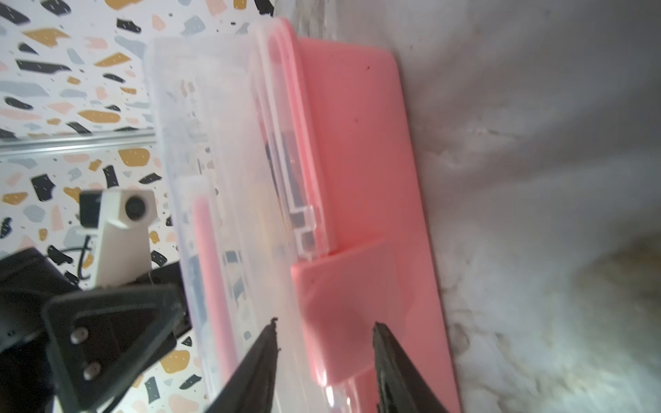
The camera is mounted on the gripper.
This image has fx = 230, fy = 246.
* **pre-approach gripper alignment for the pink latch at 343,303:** right 7mm and up 6mm
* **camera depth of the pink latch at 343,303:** 102mm
